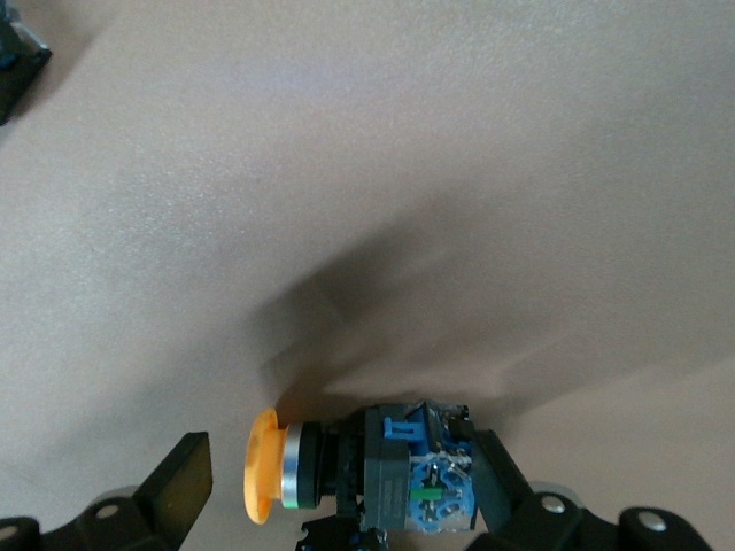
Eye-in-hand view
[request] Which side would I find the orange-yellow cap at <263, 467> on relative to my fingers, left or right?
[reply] left
